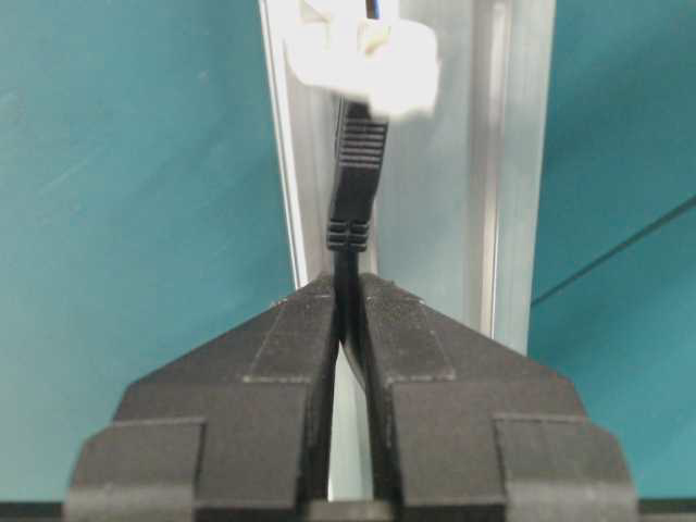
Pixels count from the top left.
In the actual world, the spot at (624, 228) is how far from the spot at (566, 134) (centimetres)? 3.8 centimetres
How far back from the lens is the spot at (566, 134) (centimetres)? 18.7 centimetres
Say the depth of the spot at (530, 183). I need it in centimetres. 19.0 centimetres
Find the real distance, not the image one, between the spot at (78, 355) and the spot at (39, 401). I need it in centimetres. 2.1 centimetres
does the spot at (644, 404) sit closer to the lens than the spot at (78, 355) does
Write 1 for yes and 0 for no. 0
